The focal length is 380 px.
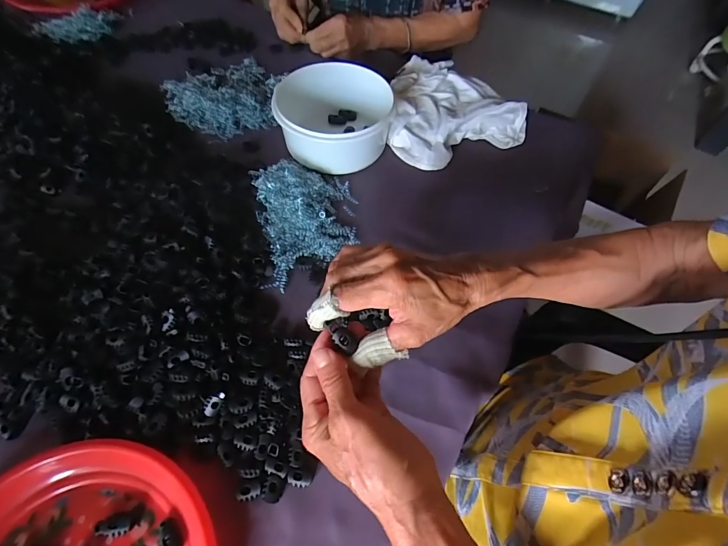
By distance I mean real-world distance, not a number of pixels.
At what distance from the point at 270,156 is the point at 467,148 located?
0.296 metres

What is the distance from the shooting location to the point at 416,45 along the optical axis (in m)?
0.721

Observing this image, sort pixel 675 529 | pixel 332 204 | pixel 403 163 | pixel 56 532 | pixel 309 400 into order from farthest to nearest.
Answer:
pixel 403 163, pixel 332 204, pixel 56 532, pixel 309 400, pixel 675 529

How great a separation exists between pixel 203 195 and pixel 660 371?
0.483 m

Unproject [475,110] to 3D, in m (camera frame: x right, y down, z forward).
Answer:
(0.165, -0.240, 0.557)

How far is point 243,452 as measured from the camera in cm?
34.2

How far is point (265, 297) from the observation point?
1.400 ft

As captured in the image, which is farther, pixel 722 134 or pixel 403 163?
pixel 722 134

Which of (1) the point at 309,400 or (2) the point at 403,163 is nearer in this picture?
(1) the point at 309,400

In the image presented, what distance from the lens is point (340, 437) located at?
9.31 inches

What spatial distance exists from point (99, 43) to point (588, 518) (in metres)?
0.947

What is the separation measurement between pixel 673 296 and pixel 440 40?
1.967 ft

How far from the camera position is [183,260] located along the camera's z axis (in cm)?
39.3

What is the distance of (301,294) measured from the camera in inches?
17.09

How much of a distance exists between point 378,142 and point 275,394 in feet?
1.255

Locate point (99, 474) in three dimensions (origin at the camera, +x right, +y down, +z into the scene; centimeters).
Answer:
(-23.2, 17.7, 33.1)

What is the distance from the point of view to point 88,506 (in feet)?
1.057

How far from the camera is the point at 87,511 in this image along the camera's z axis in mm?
320

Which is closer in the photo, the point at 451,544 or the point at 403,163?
the point at 451,544

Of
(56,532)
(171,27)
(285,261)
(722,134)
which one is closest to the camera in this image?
(56,532)

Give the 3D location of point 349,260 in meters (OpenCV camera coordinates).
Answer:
(-0.012, -0.010, 0.294)

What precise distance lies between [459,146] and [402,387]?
0.375 meters

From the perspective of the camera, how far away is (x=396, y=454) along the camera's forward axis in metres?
0.233
